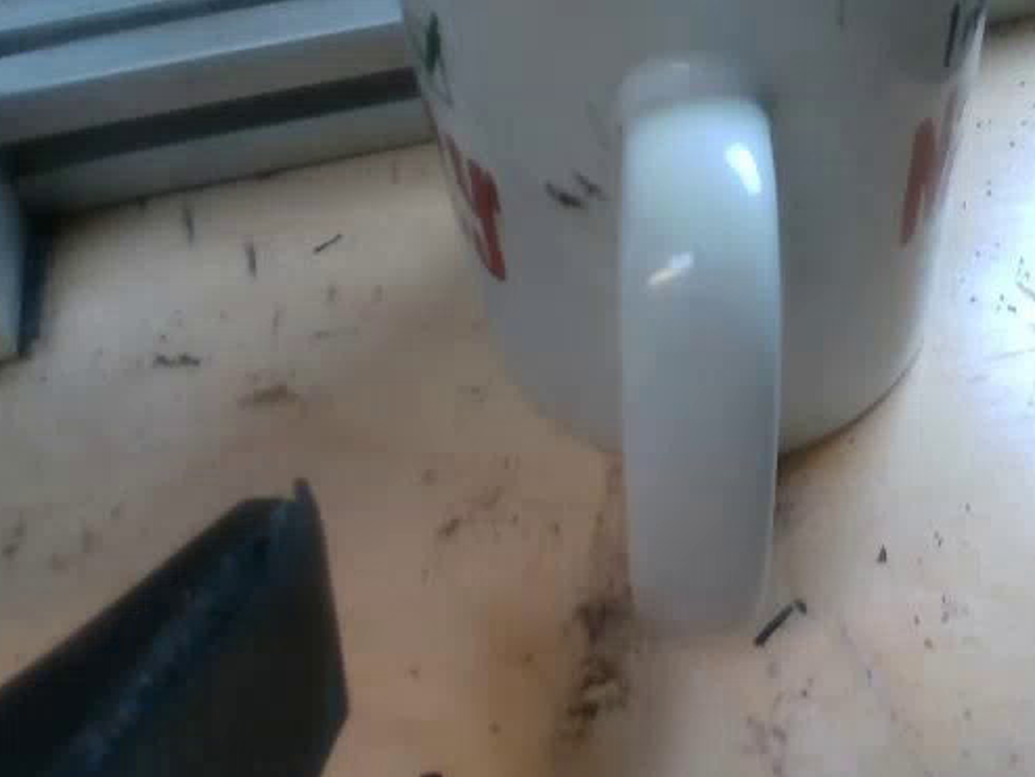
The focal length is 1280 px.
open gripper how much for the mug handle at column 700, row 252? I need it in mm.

16 mm

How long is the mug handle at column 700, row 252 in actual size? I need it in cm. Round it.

7 cm

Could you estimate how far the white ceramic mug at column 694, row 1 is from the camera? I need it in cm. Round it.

13 cm

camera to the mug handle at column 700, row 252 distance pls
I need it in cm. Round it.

13 cm

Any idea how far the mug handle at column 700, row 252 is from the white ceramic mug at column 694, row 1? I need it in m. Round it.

0.03 m

